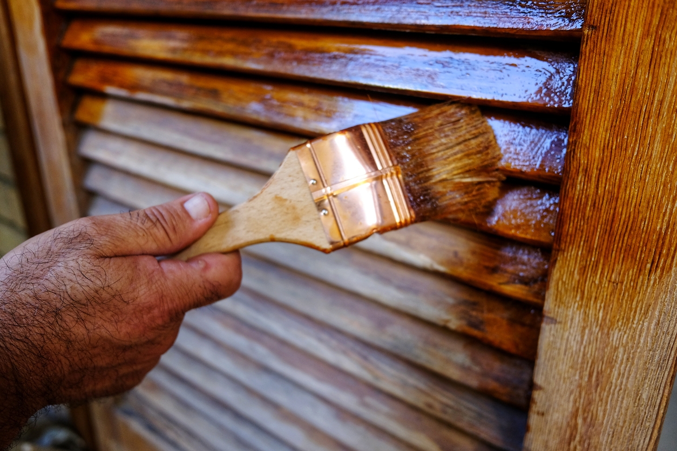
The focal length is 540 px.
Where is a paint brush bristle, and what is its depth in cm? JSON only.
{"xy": [445, 160], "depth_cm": 27.7}
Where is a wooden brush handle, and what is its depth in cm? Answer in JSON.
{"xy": [268, 216], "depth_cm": 29.1}
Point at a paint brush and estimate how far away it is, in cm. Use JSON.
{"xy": [369, 183], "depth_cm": 26.6}
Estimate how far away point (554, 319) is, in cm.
27.1
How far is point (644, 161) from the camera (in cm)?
23.7
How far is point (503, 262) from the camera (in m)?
0.305
